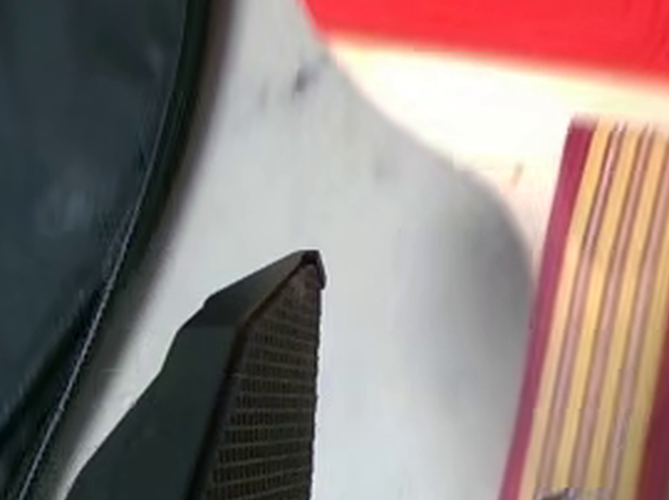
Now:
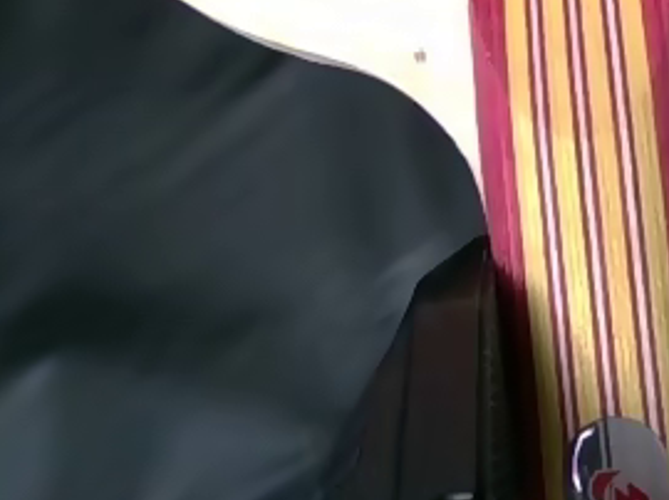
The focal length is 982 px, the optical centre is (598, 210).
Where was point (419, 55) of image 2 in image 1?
moved
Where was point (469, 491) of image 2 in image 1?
on the gripper
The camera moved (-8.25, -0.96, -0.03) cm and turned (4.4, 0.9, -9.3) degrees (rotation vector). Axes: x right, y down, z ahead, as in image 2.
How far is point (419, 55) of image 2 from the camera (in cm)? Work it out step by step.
Same point in image 1: it moved, so can't triangulate
Estimated depth ~ 12.2 cm
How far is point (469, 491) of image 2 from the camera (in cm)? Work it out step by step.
Same point in image 1: it moves with the camera, so can't triangulate
Estimated depth ~ 8.2 cm
